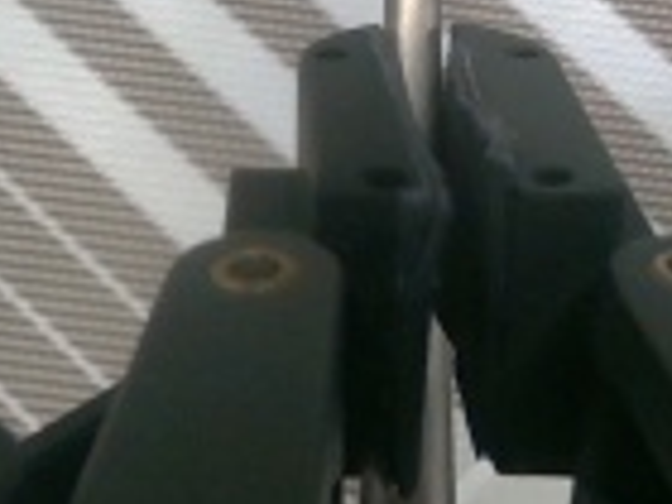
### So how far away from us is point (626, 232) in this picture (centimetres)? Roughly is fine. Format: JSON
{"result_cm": 8}

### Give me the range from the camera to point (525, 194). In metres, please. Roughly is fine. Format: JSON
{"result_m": 0.08}

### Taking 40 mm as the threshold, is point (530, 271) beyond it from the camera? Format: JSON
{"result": true}

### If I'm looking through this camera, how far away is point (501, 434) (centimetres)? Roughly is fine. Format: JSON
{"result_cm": 9}

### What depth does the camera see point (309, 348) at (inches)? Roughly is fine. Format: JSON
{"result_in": 3}

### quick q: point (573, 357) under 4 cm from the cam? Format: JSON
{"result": false}

